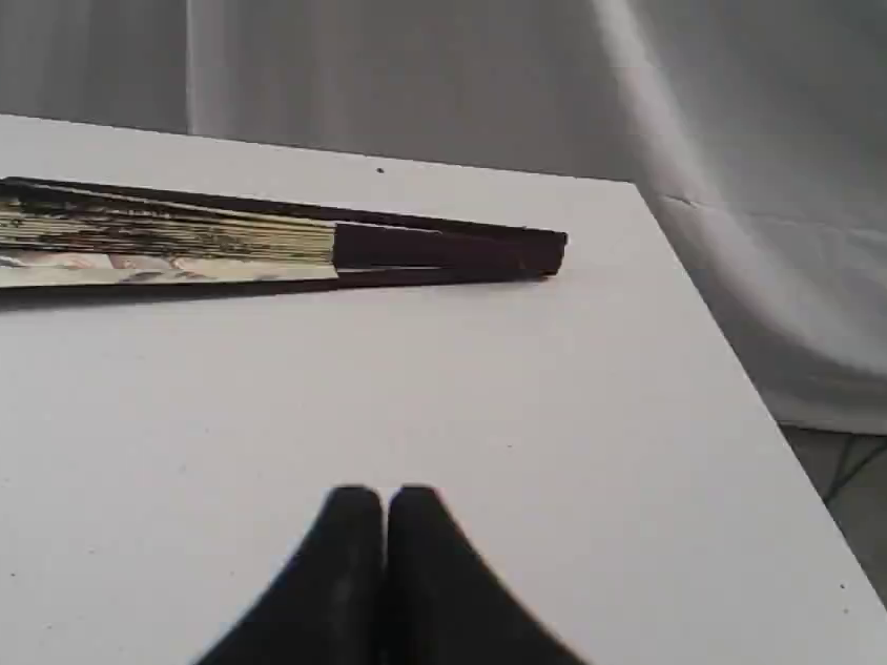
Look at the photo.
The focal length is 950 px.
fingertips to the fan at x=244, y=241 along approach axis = 407 mm.
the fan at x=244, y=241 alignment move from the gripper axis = Left: 71 mm, then down: 67 mm.
